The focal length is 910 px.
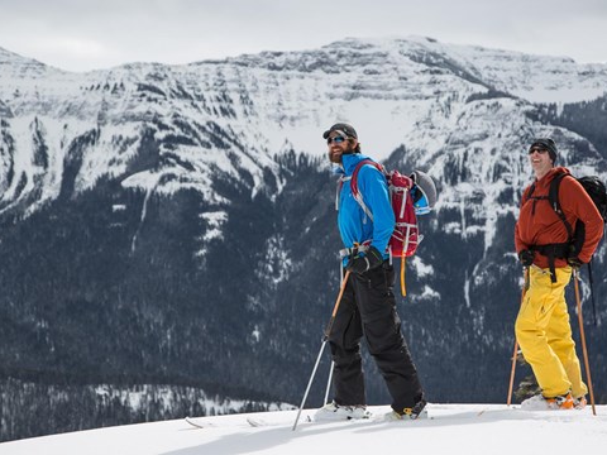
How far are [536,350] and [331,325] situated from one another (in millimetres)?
2424

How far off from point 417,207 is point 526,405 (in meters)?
2.68

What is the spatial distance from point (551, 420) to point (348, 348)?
8.02 feet

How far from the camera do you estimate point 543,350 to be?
1052 centimetres

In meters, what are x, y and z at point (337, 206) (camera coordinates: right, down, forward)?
(0.38, -0.24, 10.32)

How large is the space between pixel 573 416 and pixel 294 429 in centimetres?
294

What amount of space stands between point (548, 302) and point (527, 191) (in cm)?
139

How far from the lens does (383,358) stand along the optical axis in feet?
32.4

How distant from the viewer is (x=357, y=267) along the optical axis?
375 inches

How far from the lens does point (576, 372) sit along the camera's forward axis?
11.0 meters

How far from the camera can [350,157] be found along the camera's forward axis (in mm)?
10081

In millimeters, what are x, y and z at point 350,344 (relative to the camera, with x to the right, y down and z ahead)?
(541, 1333, 10385)

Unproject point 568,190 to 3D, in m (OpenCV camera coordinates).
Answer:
(3.03, -0.43, 10.34)

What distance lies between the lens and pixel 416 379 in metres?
9.92

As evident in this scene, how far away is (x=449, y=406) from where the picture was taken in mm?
11684

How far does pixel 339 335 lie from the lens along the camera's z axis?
10.3 metres

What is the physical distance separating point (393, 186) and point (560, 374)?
298cm

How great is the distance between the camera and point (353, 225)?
32.6ft
